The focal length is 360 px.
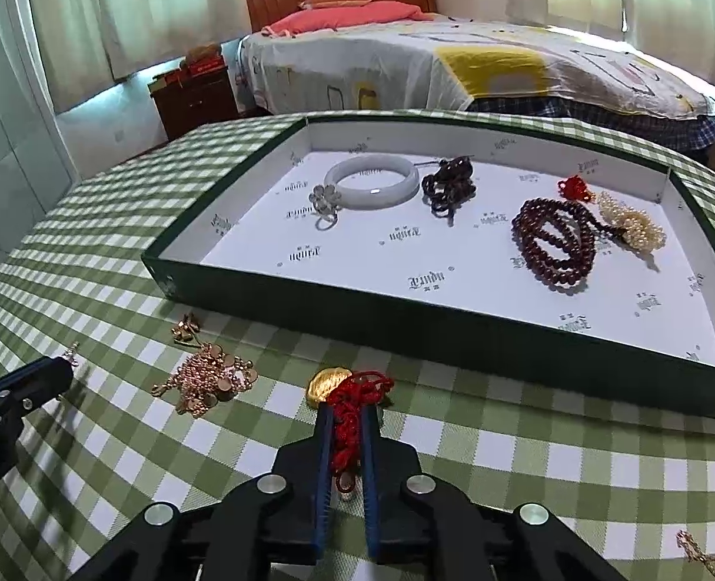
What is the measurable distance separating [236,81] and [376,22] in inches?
38.45

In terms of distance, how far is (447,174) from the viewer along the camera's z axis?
0.799 feet

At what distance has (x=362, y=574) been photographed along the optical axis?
90 mm

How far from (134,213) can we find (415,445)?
330mm

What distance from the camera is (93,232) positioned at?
0.981 ft

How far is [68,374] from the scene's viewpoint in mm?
141

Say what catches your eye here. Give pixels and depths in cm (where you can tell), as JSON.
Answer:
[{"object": "small gold earring", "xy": [186, 327], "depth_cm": 17.7}, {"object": "rose-gold chain", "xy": [209, 377]}, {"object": "gold charm", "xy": [328, 384], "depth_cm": 13.9}, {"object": "silver flower ring", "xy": [325, 201]}, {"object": "dark red bead string", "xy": [556, 242]}, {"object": "green tray", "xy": [465, 330], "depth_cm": 12.5}]

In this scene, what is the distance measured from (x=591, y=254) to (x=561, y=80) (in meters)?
0.549

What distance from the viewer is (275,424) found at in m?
0.136

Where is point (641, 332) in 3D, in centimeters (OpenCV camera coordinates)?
(14.4, 1.7, 14.1)

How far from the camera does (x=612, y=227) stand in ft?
0.622

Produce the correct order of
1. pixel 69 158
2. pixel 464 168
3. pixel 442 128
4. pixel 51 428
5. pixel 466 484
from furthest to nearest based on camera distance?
pixel 69 158, pixel 442 128, pixel 464 168, pixel 51 428, pixel 466 484

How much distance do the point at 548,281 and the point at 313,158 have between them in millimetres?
228

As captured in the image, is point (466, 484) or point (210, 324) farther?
point (210, 324)

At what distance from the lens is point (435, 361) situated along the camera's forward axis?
0.148 m

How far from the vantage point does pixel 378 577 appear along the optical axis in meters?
0.089

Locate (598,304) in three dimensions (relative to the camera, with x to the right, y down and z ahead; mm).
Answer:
(125, 4, 158)

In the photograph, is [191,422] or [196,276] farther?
[196,276]
